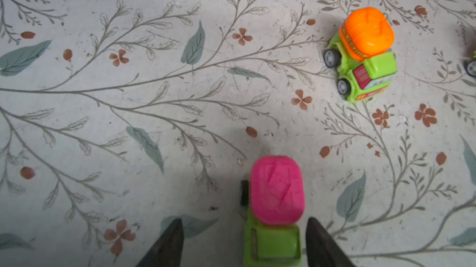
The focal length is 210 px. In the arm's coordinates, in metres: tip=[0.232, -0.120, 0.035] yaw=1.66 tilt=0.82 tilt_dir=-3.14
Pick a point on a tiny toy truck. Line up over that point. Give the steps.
Tiny toy truck: pixel (355, 53)
Where the gripper would land: (237, 224)
Gap right in the image ≈ 0.072 m
Gap up in the image ≈ 0.093 m
Image right, in the arm's axes = (cos(yaw), sin(yaw)) = (cos(1.66), sin(1.66)) = (-0.089, 0.996)
Image up, in the arm's axes = (-sin(yaw), cos(yaw)) = (-0.996, -0.089)
Move = gap right × image right + gap up × image up = 0.072 × (-0.089, 0.996) + 0.093 × (-0.996, -0.089) = (-0.099, 0.063) m
Target = tip + move = (0.232, -0.120) + (-0.099, 0.063) = (0.133, -0.057) m
Distance to move = √((-0.099)² + 0.063²) = 0.117 m
Lined up before the move (within 0.02 m)? 0.117 ≥ 0.02, so no
